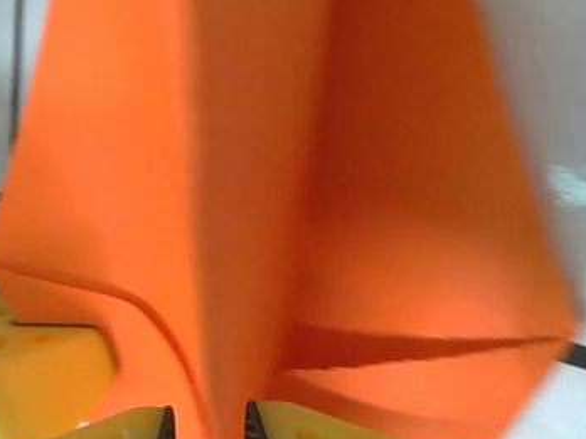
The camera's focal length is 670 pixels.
The scene depth at the spot at pixel [305, 68] is 13 cm.
The depth of the spot at pixel [487, 71] is 13 cm.
From the lens, the spot at pixel [431, 71] is about 13 cm away.
Judging by eye, the spot at pixel [239, 174] is 13 cm from the camera.
The estimated depth of the spot at pixel [575, 429] from the camera is 12 cm.
